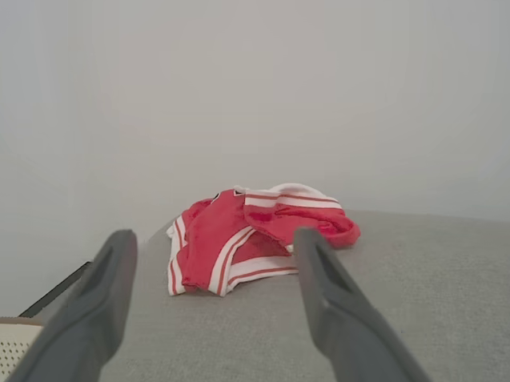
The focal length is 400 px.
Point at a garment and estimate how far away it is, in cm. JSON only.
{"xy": [230, 235], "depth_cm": 42.0}
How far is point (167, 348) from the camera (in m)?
0.340
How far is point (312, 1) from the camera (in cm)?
68.6
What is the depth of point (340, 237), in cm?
44.0
